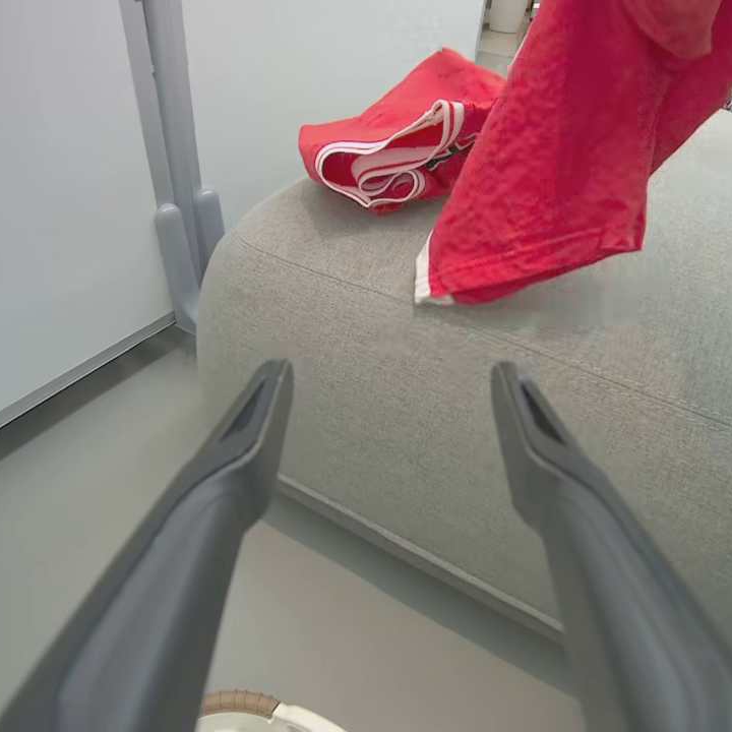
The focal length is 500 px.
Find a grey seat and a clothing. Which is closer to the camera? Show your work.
Grey seat: at (695, 347), depth ≈ 30.6 cm
Clothing: at (623, 74), depth ≈ 24.7 cm
Depths: 24.7 < 30.6
Closer: clothing
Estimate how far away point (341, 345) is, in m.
0.36
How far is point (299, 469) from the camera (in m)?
0.45
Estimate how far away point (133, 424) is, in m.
0.64
